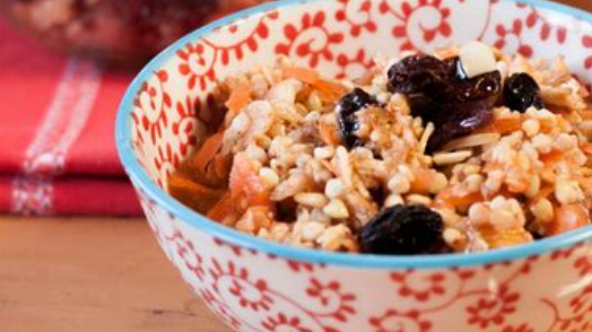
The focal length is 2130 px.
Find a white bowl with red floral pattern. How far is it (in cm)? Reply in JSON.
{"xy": [424, 293], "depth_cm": 40.8}
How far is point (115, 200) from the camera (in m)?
0.54
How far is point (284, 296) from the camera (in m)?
0.42
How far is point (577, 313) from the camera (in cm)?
42.6
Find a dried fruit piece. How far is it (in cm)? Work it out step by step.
Position in the image: (446, 95)
Edge pixels: (389, 71), (490, 114)
Apparent size = √((490 - 389)² + (114 - 71)²) = 110 px
Physical size ≈ 2.4 cm
Depth = focal length × physical size / apparent size = 2130 × 2.4 / 110 = 46.5 cm
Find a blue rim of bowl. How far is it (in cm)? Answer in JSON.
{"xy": [413, 258], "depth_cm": 40.5}
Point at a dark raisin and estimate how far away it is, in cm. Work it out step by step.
Position in the image: (402, 230)
Edge pixels: (359, 236), (441, 225)
Apparent size = √((441 - 359)² + (236 - 225)²) = 83 px
Physical size ≈ 1.7 cm
Depth = focal length × physical size / apparent size = 2130 × 1.7 / 83 = 43.6 cm
